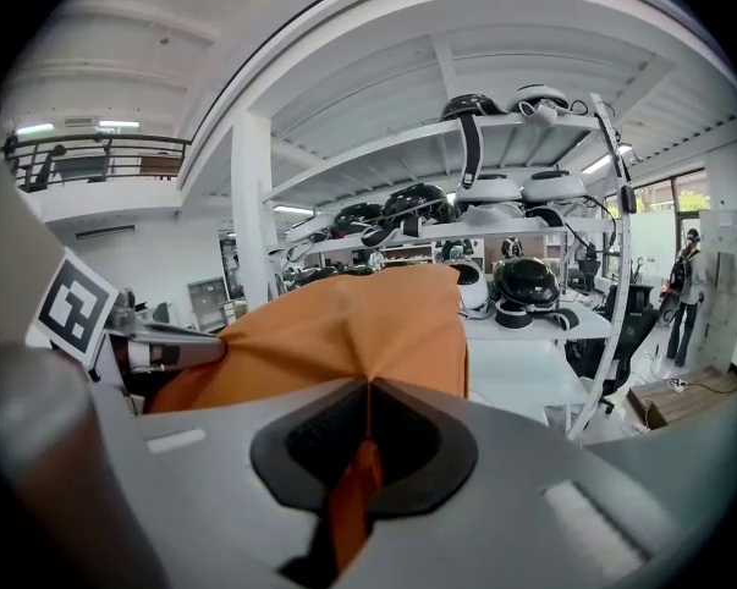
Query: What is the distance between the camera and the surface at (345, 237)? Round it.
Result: about 87 centimeters
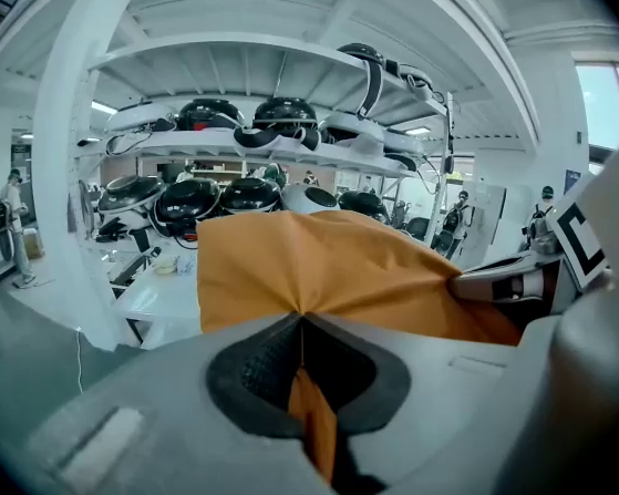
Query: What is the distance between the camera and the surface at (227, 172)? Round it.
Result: about 417 centimeters
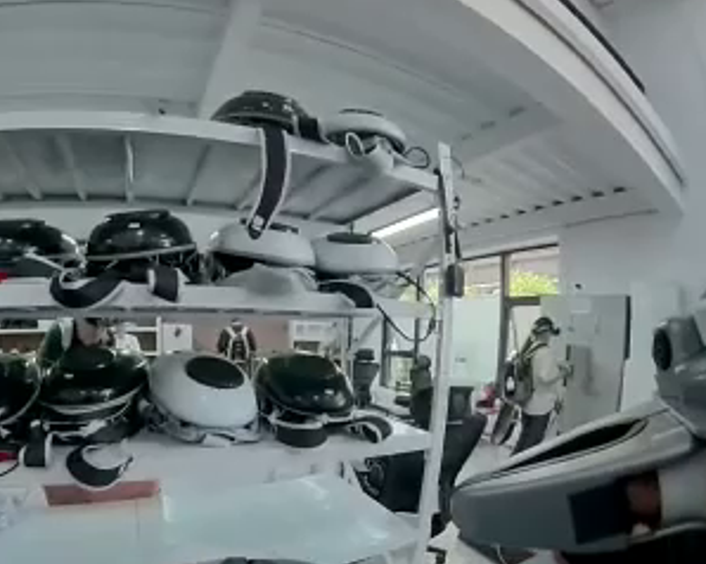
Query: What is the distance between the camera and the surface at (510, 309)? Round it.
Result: about 494 centimeters
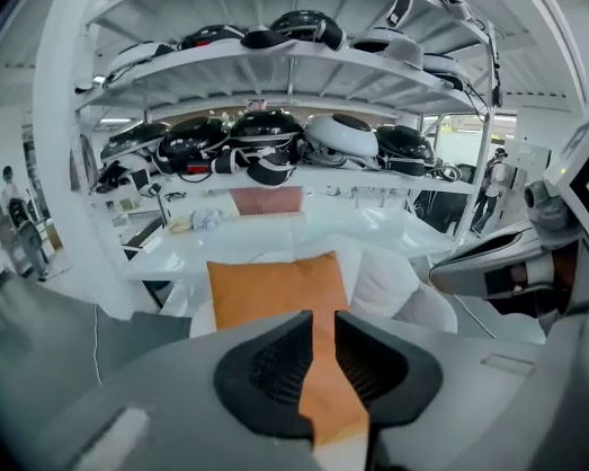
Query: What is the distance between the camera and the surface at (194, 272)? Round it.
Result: about 72 centimeters
